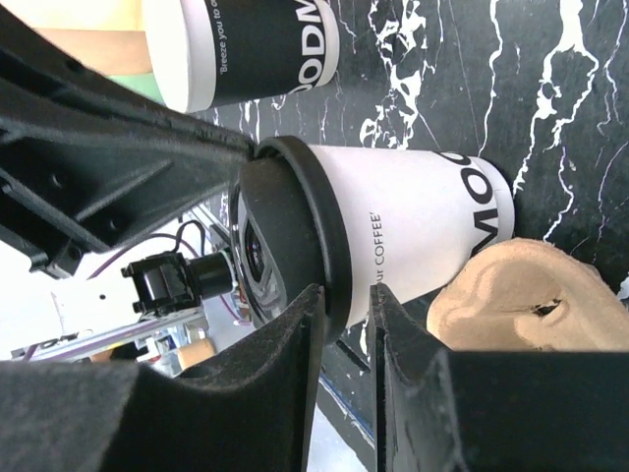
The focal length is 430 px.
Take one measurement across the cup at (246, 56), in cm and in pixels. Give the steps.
True size ≈ 12.4 cm
Opposite edges: (150, 56), (338, 56)
Apparent size = 338 - 150 = 188 px
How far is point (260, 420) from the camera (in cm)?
6.7
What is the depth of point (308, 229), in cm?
14.9
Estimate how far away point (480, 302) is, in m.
0.19
